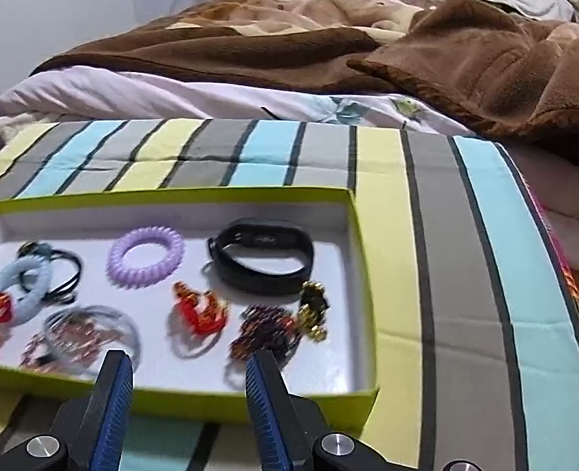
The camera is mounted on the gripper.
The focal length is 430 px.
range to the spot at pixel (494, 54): 0.573 meters
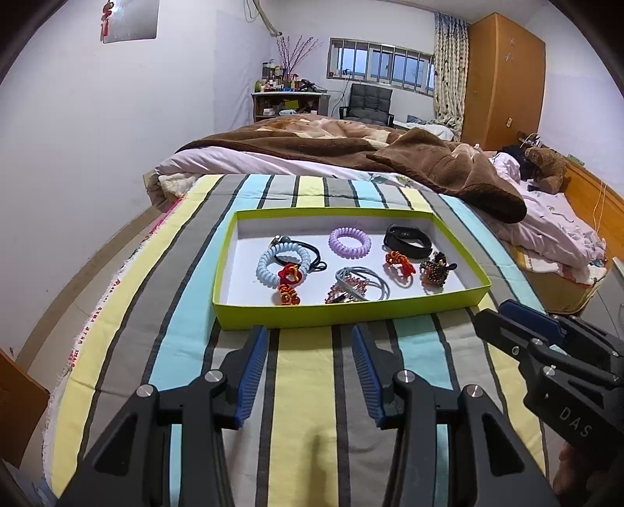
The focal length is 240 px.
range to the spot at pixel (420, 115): 1.992 meters
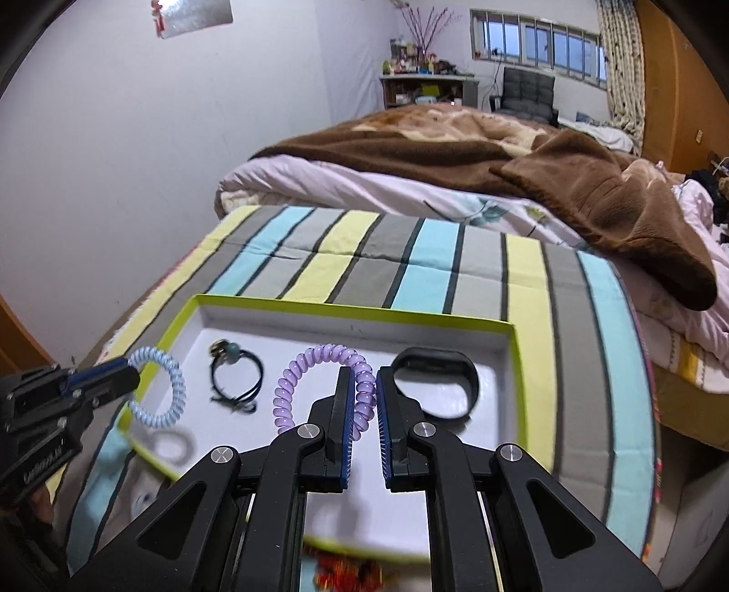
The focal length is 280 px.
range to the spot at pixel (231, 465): 0.061 meters
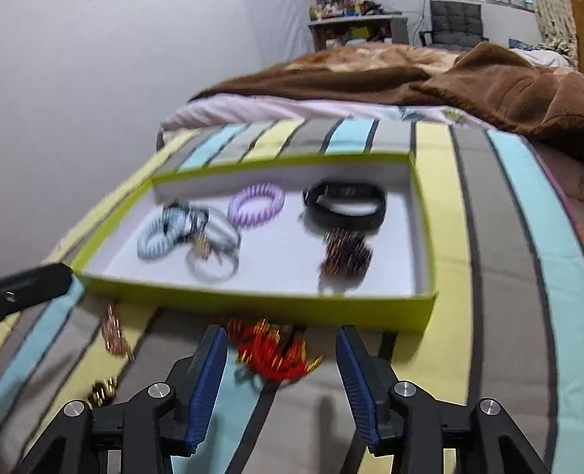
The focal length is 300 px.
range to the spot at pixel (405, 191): 0.237 meters
